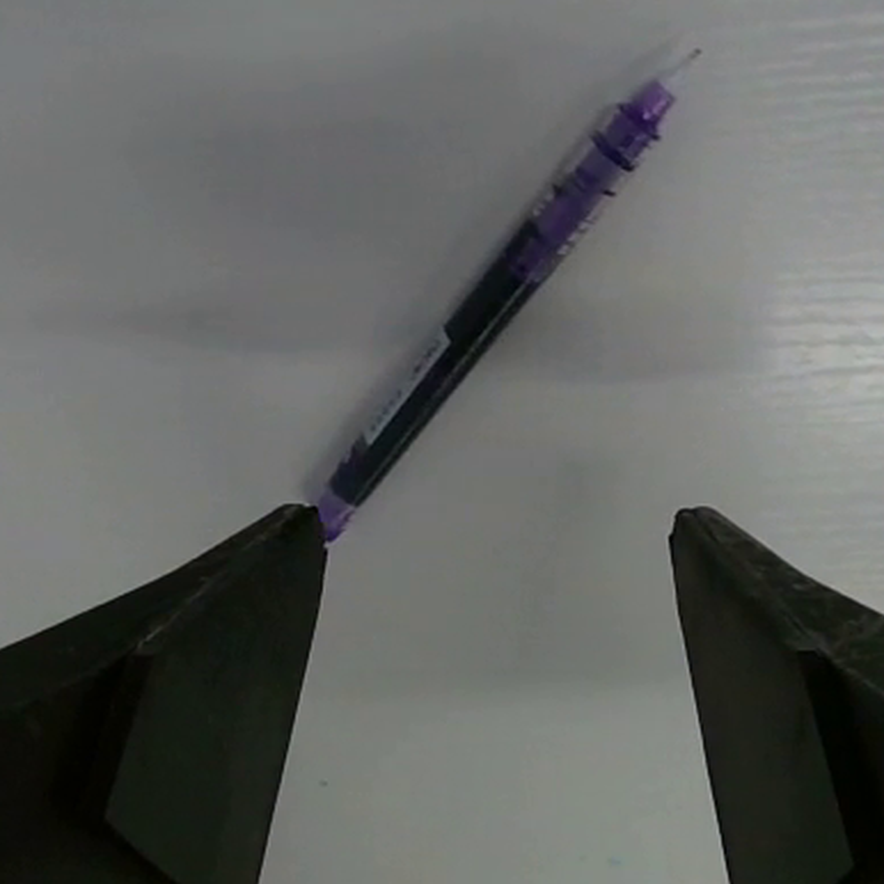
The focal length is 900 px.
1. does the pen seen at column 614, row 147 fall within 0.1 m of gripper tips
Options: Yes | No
Yes
